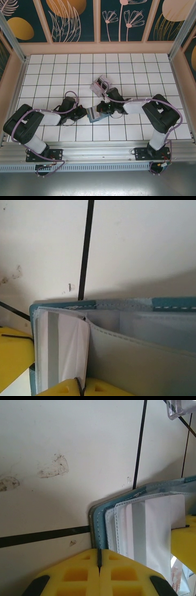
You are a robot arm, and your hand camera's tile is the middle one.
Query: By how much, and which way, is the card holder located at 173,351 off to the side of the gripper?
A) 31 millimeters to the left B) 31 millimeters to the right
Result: B) 31 millimeters to the right
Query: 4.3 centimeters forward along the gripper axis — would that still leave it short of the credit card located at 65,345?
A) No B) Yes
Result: A) No
